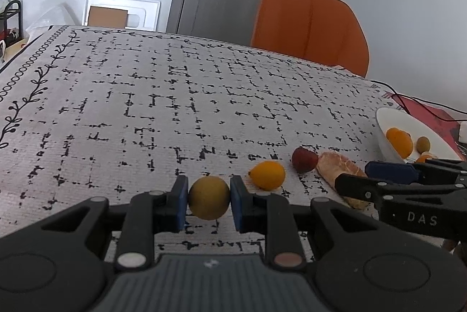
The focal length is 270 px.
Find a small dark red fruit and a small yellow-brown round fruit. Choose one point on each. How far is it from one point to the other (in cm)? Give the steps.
Small dark red fruit: at (303, 160), depth ~ 23.1 cm
Small yellow-brown round fruit: at (210, 195), depth ~ 12.9 cm
Difference across the image ~ 8.5 cm
Depth difference = 23.1 - 12.9 = 10.2 cm
Straight-line distance = sqrt(difference across the image**2 + depth difference**2) = sqrt(8.5**2 + 10.2**2) = 13.3 cm
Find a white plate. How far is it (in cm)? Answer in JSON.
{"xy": [389, 117], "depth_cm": 33.8}
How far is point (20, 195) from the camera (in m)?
0.142
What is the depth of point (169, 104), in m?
0.273
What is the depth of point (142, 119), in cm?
24.0
